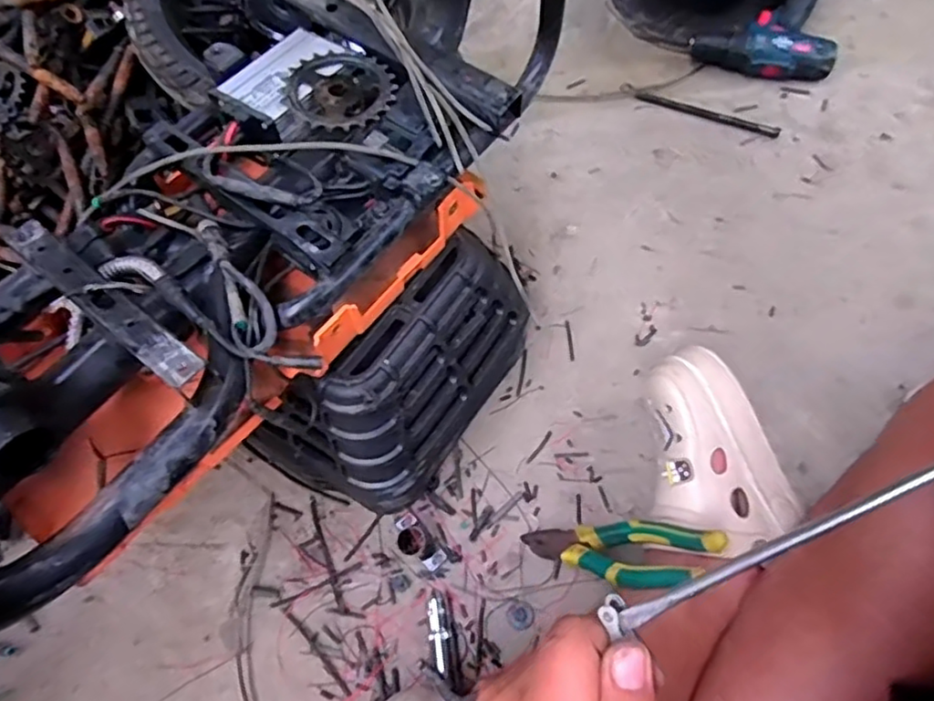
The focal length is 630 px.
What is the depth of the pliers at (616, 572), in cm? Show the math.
Edge pixels: (522, 541), (728, 541)
Physical span parallel to the image plane ≈ 17.7 cm
Span in pixels = 728 − 522 = 206 px
Distance = focal length × physical span ÷ span in pixels = 630 × 17.7 ÷ 206 = 54.1 cm
